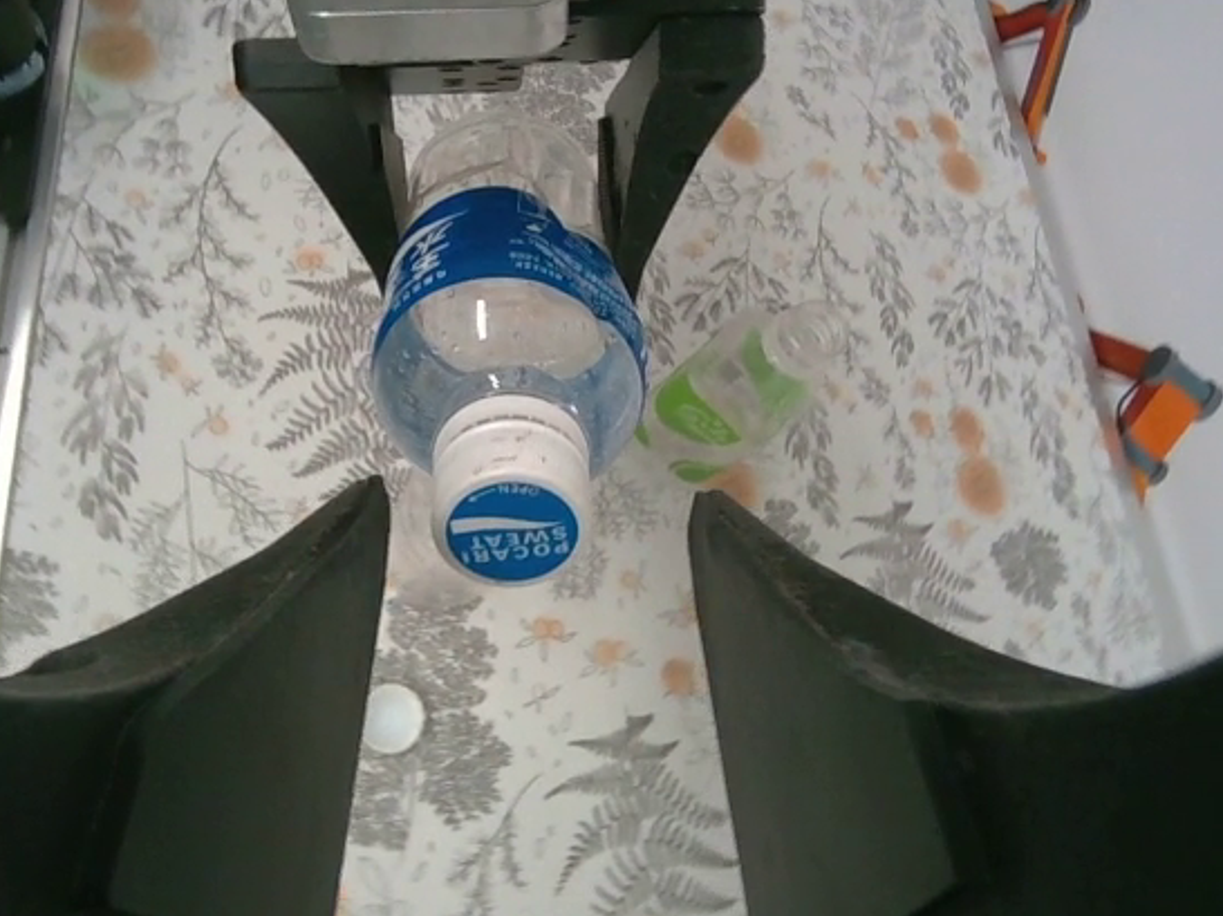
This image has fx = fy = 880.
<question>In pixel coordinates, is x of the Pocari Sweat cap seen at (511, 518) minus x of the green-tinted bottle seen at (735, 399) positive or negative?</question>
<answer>negative</answer>
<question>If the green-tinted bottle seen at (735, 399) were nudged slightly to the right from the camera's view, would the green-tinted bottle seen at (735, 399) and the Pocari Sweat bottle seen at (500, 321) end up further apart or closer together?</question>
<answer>further apart</answer>
